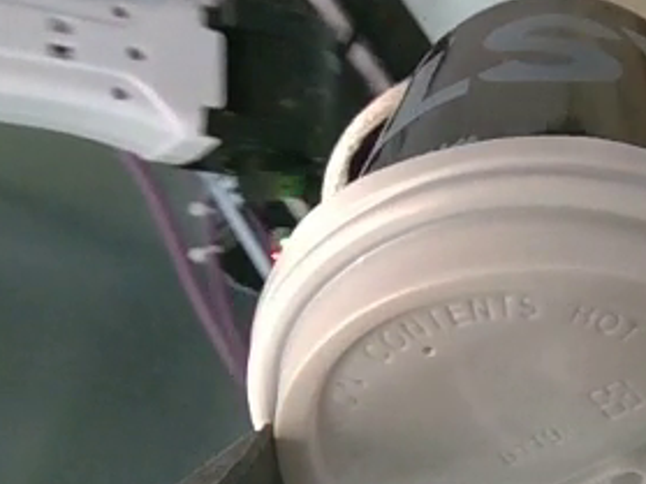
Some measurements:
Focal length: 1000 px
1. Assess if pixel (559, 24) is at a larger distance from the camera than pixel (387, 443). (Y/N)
Y
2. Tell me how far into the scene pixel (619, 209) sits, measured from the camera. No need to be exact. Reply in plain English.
Somewhere near 118 millimeters.
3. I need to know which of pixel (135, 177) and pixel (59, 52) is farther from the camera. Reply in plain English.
Pixel (135, 177) is further away.
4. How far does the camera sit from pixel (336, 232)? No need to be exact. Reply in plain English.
Approximately 133 millimeters.
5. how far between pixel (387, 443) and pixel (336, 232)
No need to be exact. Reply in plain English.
~31 millimeters
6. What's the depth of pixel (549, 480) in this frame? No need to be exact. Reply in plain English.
139 millimeters, roughly.
